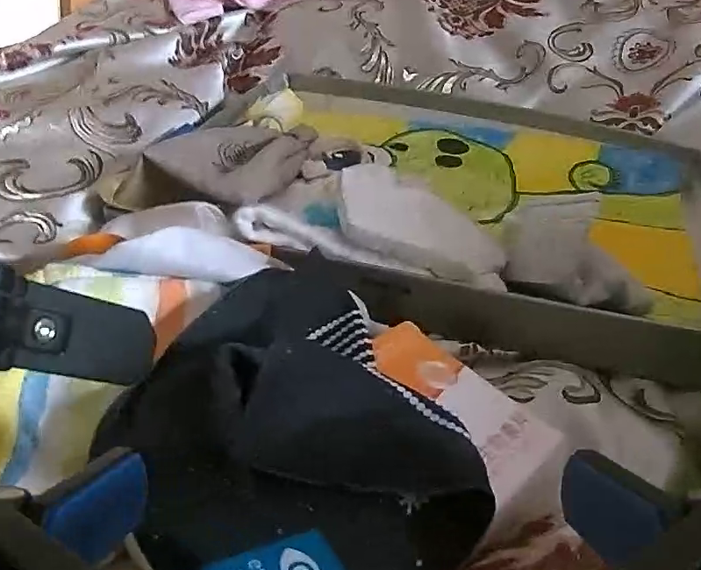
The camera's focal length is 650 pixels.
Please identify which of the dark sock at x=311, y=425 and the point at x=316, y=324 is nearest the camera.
The dark sock at x=311, y=425
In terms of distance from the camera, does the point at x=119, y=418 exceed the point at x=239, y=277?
No
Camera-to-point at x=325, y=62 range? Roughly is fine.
About 57 cm
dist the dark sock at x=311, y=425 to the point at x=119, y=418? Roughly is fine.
About 6 cm
